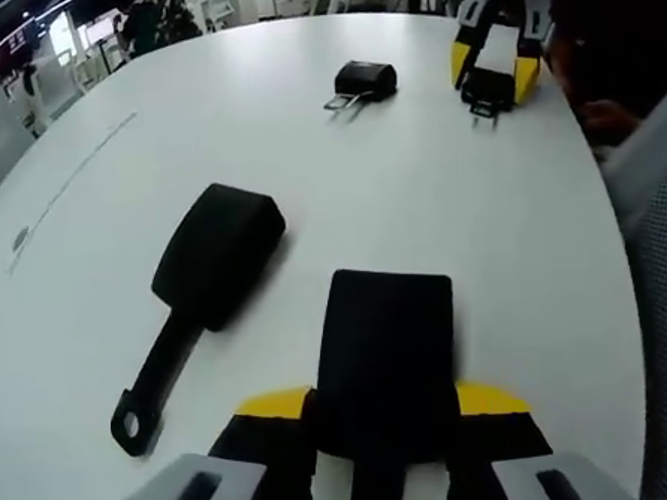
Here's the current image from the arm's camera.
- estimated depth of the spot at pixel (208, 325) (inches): 5.8
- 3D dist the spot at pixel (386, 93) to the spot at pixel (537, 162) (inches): 6.0
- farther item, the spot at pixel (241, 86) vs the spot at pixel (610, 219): spot at pixel (241, 86)
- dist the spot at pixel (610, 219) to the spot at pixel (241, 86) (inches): 16.1
